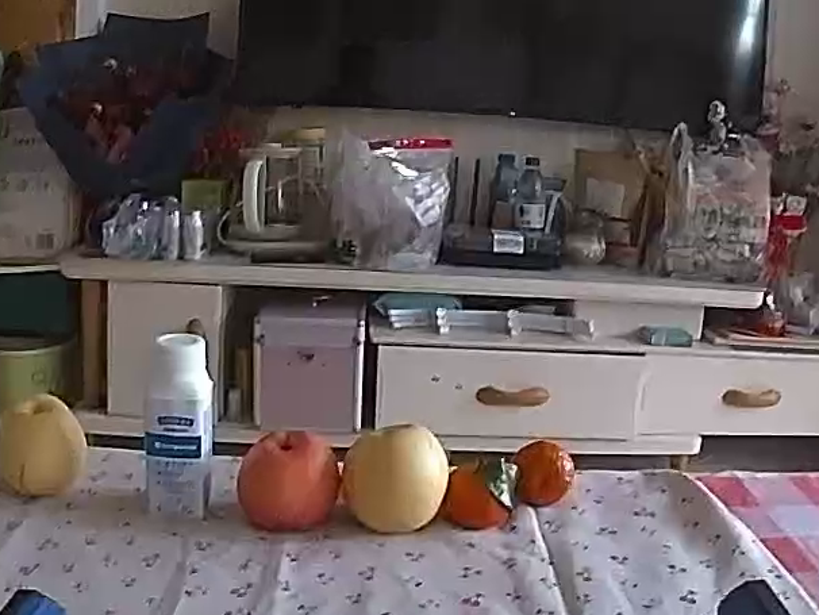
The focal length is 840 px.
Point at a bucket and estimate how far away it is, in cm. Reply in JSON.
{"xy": [22, 366], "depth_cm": 168.2}
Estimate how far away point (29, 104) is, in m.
1.559
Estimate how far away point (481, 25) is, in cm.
172.4
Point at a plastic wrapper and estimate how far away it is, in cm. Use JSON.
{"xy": [396, 183], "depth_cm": 157.3}
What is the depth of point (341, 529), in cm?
61.7
